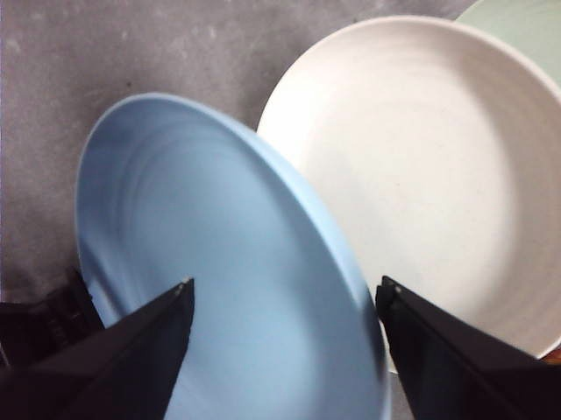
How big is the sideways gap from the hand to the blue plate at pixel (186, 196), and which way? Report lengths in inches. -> left by 1.9 inches
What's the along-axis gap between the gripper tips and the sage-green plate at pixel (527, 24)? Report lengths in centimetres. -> ~21.2 centimetres
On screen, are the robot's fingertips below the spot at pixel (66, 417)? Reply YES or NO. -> NO
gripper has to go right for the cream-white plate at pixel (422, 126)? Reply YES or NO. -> YES
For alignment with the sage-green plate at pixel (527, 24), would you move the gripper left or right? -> right
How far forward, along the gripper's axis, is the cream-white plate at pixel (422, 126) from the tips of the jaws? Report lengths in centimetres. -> ~11.2 centimetres
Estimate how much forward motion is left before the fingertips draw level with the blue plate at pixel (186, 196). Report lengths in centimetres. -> ~6.7 centimetres
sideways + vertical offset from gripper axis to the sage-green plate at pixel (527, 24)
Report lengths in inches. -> right by 7.1 inches and up by 3.9 inches
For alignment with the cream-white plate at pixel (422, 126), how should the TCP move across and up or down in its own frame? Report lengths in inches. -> right by 3.0 inches and up by 1.5 inches
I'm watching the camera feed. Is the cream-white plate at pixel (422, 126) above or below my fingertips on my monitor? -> above
